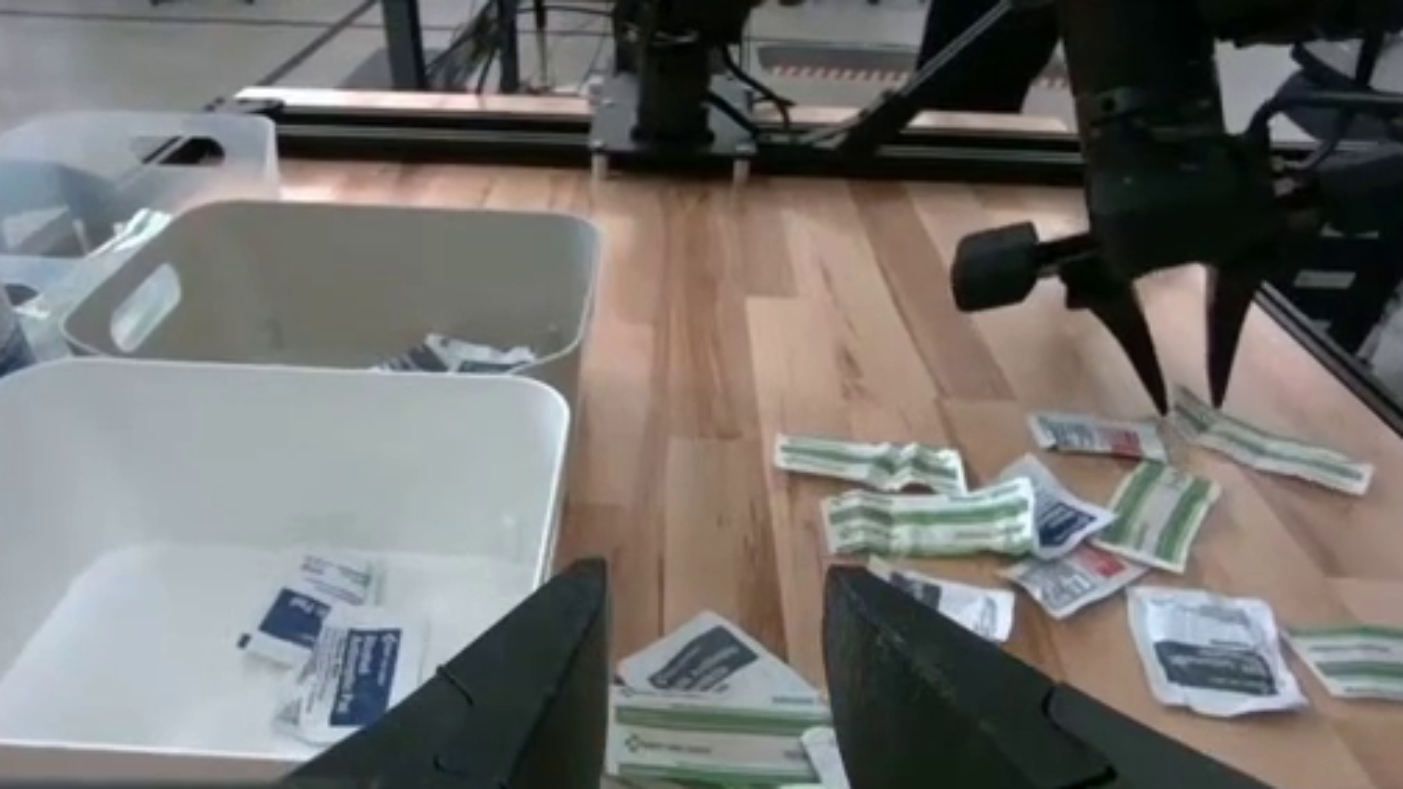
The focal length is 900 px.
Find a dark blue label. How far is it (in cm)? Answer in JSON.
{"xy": [370, 659], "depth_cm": 29.6}
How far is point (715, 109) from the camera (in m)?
0.70
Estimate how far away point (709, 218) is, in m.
0.62
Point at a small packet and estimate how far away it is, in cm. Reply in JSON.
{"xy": [1204, 634], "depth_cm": 32.3}
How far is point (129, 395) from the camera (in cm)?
30.8
